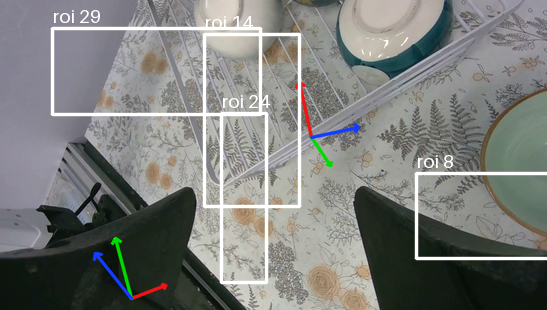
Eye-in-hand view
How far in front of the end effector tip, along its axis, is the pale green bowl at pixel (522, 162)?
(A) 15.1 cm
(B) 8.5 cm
B
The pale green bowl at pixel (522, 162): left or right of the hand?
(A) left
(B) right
B
